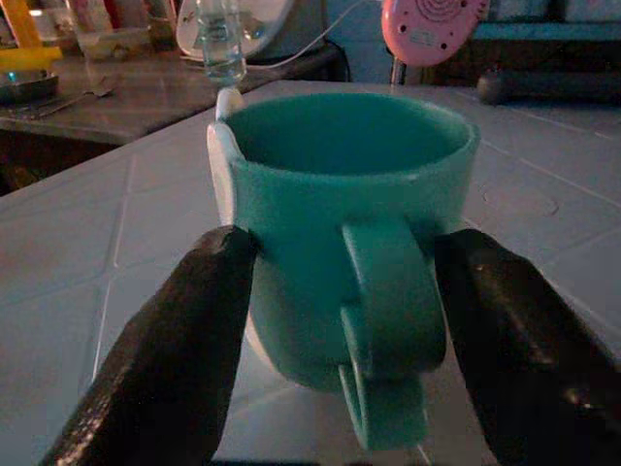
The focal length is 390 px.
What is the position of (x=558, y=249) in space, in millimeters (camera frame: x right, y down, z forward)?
(137, 13, 217)

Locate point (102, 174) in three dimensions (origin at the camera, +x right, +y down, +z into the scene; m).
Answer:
(-0.177, -0.044, 0.334)

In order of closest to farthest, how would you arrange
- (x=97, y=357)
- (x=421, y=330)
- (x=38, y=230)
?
(x=421, y=330) → (x=97, y=357) → (x=38, y=230)

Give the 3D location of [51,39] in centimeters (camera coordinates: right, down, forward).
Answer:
(-65.8, -47.3, 100.4)

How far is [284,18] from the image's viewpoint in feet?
2.380

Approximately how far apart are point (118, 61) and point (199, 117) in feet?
1.937

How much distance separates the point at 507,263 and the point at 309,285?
4.6cm

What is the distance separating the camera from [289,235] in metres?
0.093

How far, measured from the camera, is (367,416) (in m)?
0.080

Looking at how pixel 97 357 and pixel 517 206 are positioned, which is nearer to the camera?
pixel 97 357

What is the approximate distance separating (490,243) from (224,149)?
2.59 inches

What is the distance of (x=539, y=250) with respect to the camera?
216 mm

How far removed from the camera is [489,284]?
7.2 cm

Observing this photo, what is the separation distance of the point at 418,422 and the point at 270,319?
2.09 inches

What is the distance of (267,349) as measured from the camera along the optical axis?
0.133 metres

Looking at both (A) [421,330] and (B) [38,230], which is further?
(B) [38,230]

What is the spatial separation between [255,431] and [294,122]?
11.1cm

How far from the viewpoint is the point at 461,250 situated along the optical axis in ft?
0.281

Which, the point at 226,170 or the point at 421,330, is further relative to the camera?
the point at 226,170

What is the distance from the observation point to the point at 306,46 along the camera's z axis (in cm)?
81.7

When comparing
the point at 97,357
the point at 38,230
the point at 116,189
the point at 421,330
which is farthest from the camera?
the point at 116,189

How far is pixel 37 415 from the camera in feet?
0.451

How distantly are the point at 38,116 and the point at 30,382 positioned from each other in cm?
49.7
